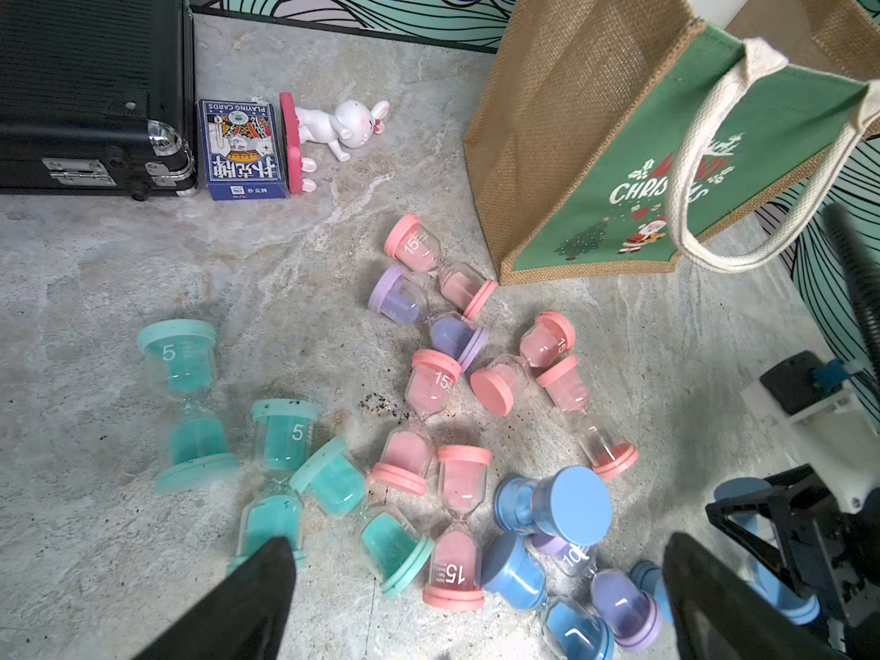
| left or right from the jaws to the canvas bag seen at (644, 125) | right |
| the blue playing-card box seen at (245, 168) vertical misalignment, end effector frame | 7 cm up |
| the blue playing-card box offset left or right of the jaws | 20 cm left |
| the black hard case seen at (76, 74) horizontal offset from tool tip | 28 cm left |
| Wrist-cam up/down from the gripper's centerline toward the black hard case | up |
